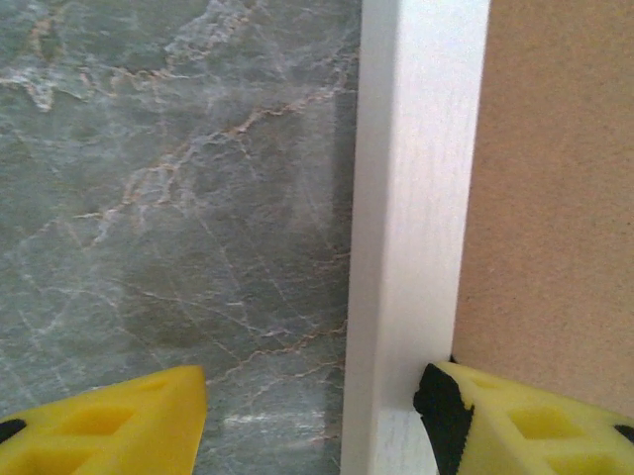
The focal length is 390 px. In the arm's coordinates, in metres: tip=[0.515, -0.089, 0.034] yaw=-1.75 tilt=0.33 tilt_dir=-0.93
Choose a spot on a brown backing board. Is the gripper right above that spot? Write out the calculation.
Brown backing board: at (555, 178)
Going straight down, the gripper lands at: (303, 347)
Error right in the picture ≈ 0.076 m
Error up in the picture ≈ 0.045 m
Picture right, in the arm's axes = (cos(yaw), sin(yaw)) = (cos(-1.75), sin(-1.75)) = (-0.178, -0.984)
Picture up, in the arm's axes = (-sin(yaw), cos(yaw)) = (0.984, -0.178)
Move = error right * picture right + error up * picture up = 0.076 * (-0.178, -0.984) + 0.045 * (0.984, -0.178) = (0.031, -0.083) m
New position = tip + move = (0.515, -0.089) + (0.031, -0.083) = (0.546, -0.172) m
Length of the move = sqrt(0.031^2 + (-0.083)^2) = 0.089 m
Lined up (within 0.02 m)? 0.089 >= 0.02, so no
